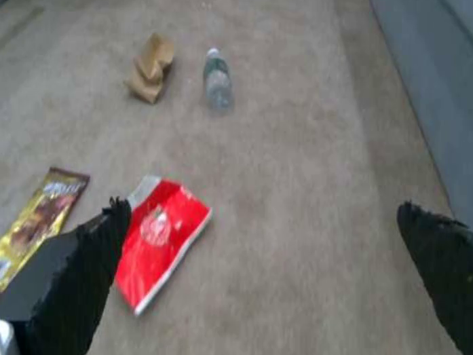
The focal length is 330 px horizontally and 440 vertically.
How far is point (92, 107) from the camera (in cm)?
71.7
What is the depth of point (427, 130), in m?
0.61
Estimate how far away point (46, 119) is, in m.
0.69
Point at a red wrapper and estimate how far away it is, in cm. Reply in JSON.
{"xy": [169, 218], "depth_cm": 46.7}
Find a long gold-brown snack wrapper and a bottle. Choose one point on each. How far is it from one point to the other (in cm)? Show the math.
Long gold-brown snack wrapper: at (41, 220), depth ≈ 50.6 cm
Bottle: at (217, 72), depth ≈ 66.3 cm
Gap in the image plane ≈ 34.3 cm
Depth gap = 66.3 - 50.6 = 15.7 cm
Distance = √(gap in the image plane² + depth gap²) = √(34.3² + 15.7²) = 37.7 cm
